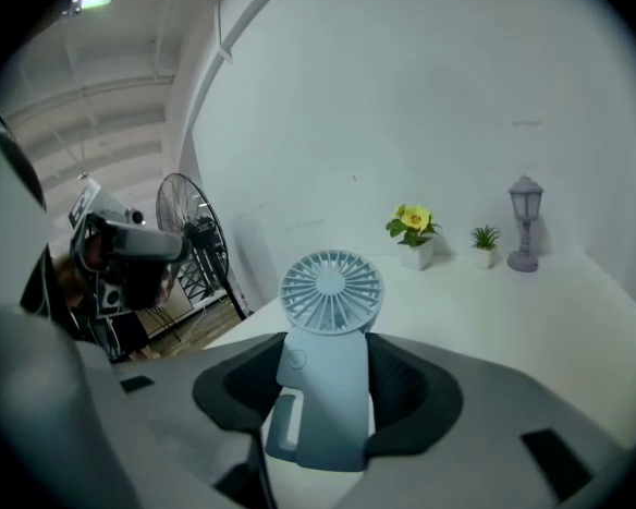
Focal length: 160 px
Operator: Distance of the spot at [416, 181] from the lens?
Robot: 13.8 inches
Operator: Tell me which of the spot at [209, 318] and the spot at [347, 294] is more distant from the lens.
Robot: the spot at [209, 318]
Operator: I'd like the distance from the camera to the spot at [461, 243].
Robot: 13.0 inches
